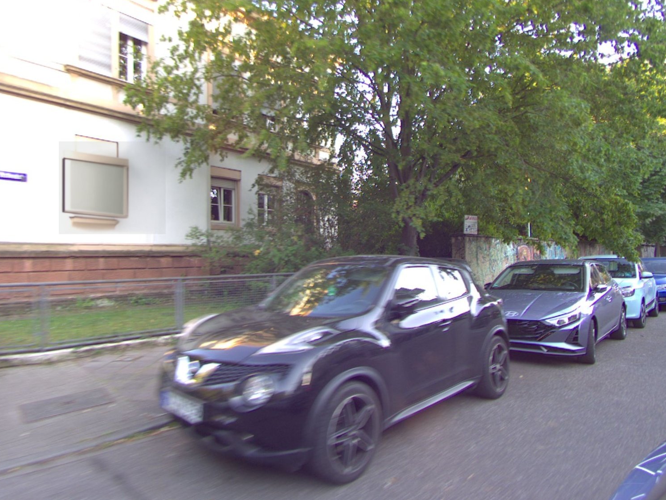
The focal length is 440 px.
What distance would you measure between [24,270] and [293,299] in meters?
8.23

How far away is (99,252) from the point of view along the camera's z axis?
10.5 m

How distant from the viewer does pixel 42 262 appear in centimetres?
953

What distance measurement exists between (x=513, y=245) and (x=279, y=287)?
14520 millimetres

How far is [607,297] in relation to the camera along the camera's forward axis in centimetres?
744

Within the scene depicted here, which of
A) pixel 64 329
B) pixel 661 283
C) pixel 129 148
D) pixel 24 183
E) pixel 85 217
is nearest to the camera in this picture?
pixel 64 329

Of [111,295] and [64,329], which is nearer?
[64,329]

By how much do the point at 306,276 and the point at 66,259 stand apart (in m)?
8.13

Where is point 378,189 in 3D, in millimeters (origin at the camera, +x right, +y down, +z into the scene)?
(1306, -1712, 13236)

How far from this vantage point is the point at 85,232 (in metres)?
10.4

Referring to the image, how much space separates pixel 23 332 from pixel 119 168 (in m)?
5.41

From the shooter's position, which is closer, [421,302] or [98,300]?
[421,302]

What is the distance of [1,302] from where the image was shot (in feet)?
29.2

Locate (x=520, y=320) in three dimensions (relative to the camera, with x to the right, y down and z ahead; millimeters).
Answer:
(2667, 965, 6635)

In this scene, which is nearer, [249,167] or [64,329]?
[64,329]

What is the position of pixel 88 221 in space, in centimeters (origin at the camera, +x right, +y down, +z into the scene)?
(-606, -69, 1049)

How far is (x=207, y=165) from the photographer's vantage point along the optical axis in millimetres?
13297

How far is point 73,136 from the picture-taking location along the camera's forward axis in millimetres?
10190

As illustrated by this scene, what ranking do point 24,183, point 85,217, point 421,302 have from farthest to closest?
point 85,217 > point 24,183 > point 421,302

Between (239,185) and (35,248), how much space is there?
7.01 meters

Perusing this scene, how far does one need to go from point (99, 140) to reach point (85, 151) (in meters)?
0.42

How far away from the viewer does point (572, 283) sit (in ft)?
26.3

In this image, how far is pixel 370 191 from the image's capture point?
13.1m
